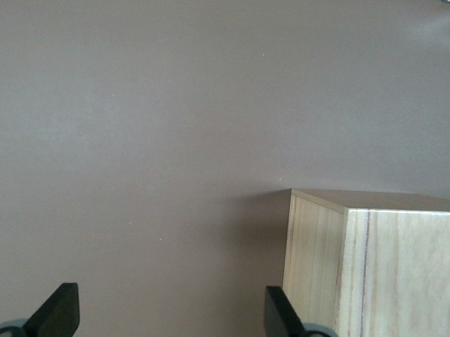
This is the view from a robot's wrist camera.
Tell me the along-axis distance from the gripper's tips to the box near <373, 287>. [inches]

approximately 9.7 in

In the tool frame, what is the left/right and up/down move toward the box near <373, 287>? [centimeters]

25.2 cm to the right, 9.7 cm down

